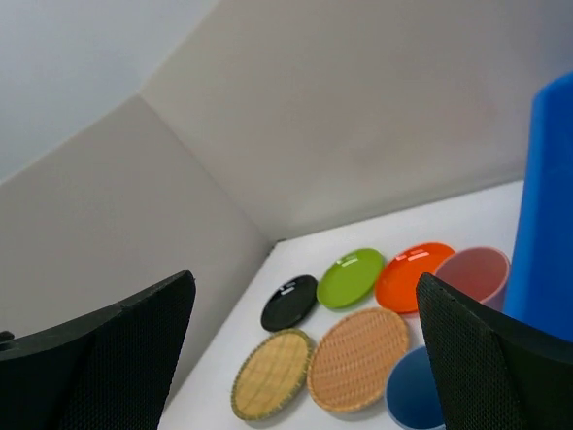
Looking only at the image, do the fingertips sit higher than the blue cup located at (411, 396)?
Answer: Yes.
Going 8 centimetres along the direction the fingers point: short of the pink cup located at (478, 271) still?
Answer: Yes.
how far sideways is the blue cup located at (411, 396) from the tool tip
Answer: 9.5 centimetres to the right.
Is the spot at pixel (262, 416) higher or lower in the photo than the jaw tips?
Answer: Lower.
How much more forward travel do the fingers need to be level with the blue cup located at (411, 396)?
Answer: Approx. 3.4 centimetres.
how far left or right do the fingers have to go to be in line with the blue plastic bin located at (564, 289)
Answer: 25.3 centimetres to the right.
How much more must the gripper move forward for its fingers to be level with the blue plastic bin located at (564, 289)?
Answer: Approx. 12.1 centimetres.
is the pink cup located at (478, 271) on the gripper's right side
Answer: Yes.
